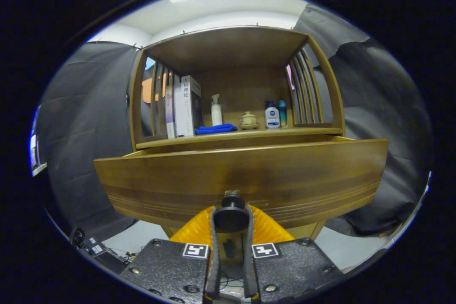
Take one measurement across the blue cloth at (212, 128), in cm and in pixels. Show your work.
Real size ≈ 14.2 cm
Edge pixels: (195, 131), (236, 126)
Apparent size = sqrt((236 - 195)^2 + (131 - 126)^2) = 41 px
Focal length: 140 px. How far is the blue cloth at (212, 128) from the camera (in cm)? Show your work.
Depth = focal length * real size / apparent size = 140 * 14.2 / 41 = 48.5 cm
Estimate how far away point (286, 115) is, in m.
0.547
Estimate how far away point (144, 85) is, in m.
0.821
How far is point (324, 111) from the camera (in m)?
0.717
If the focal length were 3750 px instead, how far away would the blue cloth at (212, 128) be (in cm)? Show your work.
Depth = focal length * real size / apparent size = 3750 * 14.2 / 41 = 1298.8 cm
